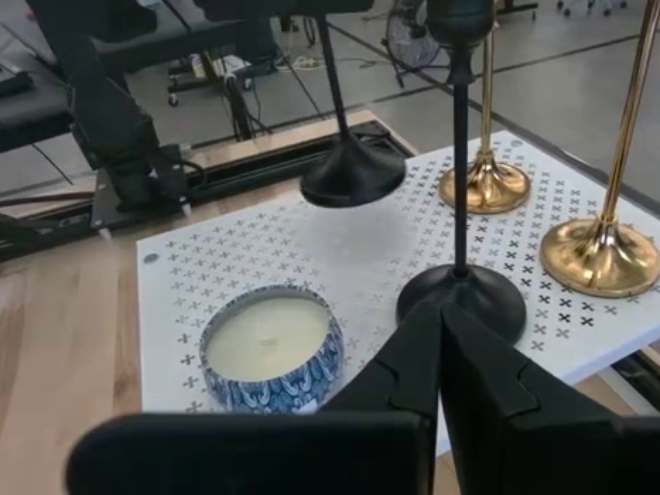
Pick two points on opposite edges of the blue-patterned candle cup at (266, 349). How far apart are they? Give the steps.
True size ≈ 6.1 cm
Edge pixels: (199, 349), (342, 349)
Apparent size = 342 - 199 = 143 px
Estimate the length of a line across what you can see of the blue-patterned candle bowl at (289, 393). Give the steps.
True size ≈ 6.1 cm
Edge pixels: (199, 349), (342, 349)
Apparent size = 342 - 199 = 143 px
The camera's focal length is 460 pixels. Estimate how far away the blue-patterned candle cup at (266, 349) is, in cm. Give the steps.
Distance from the camera = focal length · true size / apparent size = 460 · 6.1 / 143 = 19.6 cm
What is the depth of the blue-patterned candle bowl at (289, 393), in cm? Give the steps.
Distance from the camera = focal length · true size / apparent size = 460 · 6.1 / 143 = 19.6 cm
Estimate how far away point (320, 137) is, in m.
0.757
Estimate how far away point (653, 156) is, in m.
2.250
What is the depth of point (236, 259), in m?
0.300
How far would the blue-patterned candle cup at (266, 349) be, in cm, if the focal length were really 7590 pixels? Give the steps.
Distance from the camera = focal length · true size / apparent size = 7590 · 6.1 / 143 = 323.8 cm
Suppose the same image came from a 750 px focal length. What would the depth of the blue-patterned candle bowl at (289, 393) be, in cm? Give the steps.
Distance from the camera = focal length · true size / apparent size = 750 · 6.1 / 143 = 32.0 cm
